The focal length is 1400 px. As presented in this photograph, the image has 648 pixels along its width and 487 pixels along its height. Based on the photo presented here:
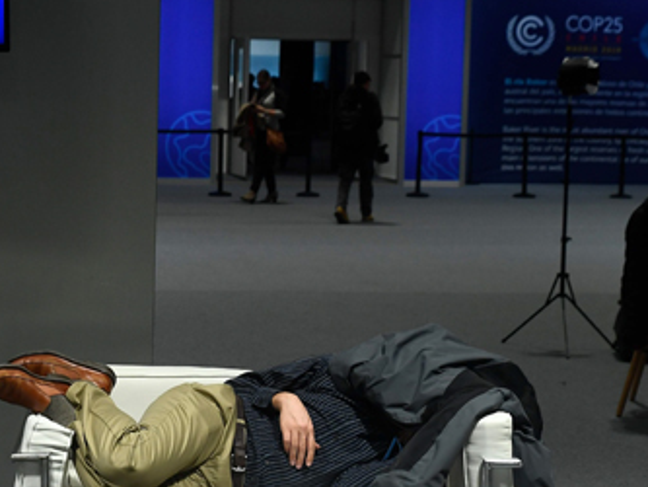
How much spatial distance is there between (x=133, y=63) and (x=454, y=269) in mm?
6671

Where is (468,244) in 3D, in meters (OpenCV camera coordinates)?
(1.25, 0.01, 12.32)

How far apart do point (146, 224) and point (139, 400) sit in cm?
61

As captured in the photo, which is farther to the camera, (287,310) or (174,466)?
(287,310)

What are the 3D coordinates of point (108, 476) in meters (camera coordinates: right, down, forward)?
(-0.53, 0.57, 3.39)

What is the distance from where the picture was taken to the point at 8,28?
13.3ft

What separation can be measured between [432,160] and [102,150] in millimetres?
13731

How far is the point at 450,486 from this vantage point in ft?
12.1

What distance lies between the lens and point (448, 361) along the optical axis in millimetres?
3800

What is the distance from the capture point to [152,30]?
14.3 feet

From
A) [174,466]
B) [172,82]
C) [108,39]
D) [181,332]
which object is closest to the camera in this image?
[174,466]

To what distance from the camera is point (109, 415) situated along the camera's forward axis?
354 centimetres

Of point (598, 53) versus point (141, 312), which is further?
point (598, 53)

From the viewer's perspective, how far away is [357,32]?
18217 mm

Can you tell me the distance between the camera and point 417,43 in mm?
17714

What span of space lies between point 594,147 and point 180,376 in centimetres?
1496

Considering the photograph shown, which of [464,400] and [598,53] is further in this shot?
[598,53]

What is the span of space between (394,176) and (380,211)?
3483mm

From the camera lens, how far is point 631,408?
6.87 meters

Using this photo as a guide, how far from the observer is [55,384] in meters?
3.69

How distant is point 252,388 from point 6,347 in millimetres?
889

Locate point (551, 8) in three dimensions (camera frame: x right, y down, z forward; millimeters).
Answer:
(2896, -2990, 18105)

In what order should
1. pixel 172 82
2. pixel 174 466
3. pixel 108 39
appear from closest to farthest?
pixel 174 466, pixel 108 39, pixel 172 82
